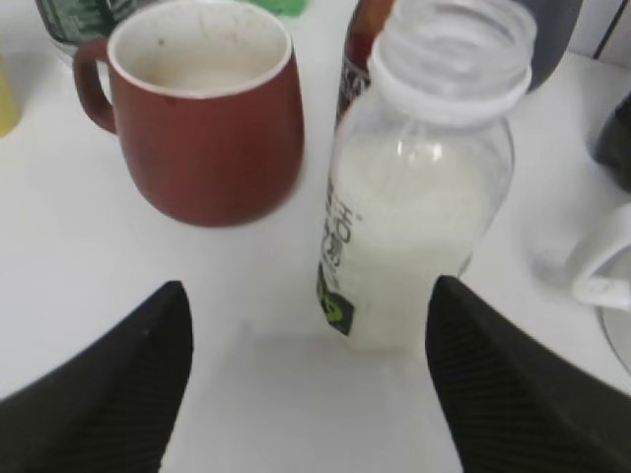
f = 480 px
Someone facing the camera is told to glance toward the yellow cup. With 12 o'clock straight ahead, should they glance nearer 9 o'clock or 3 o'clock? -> 3 o'clock
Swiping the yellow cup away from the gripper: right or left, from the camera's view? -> left
